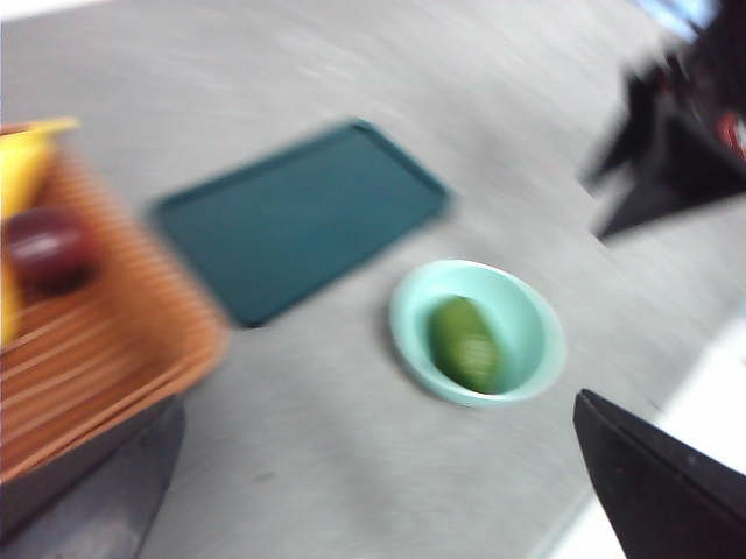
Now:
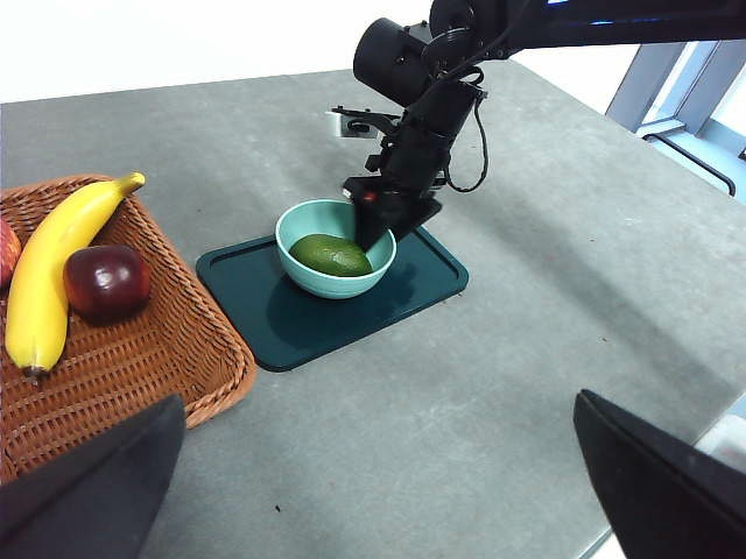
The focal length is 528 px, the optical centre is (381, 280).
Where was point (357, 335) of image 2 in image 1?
[339, 277]
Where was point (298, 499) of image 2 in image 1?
[286, 464]
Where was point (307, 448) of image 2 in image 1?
[292, 409]
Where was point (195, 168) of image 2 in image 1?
[141, 96]
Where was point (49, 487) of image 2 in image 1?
on the gripper
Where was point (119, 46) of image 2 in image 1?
out of view
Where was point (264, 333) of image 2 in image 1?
[235, 285]
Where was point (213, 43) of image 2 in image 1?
out of view
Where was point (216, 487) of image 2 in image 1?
[196, 461]
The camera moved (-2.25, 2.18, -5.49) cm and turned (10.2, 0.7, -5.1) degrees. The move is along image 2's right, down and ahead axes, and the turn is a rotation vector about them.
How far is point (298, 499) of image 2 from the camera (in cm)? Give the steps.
Same point in image 1: (286, 464)
Lens distortion: small
Without the rotation = (286, 464) rotated by (-10.2, -0.7, 5.1) degrees = (249, 568)
Disparity in y = 568 - 499 = 69 px
Pixels from centre = 568 - 280 = 288 px
Depth = (focal length · move down - pixels from centre · move ahead) / disparity = (528 · 2.18 - 288 · (-5.49)) / 69 = (1151.04 - (-1581.12)) / 69 = 2732.16 / 69 = 39.6 cm
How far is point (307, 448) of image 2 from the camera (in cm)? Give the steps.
Same point in image 1: (292, 409)
Lens distortion: small
Without the rotation = (292, 409) rotated by (-10.2, -0.7, 5.1) degrees = (263, 505)
Disparity in y = 505 - 448 = 57 px
Pixels from centre = 505 - 280 = 225 px
Depth = (focal length · move down - pixels from centre · move ahead) / disparity = (528 · 2.18 - 225 · (-5.49)) / 57 = (1151.04 - (-1235.25)) / 57 = 2386.29 / 57 = 41.9 cm
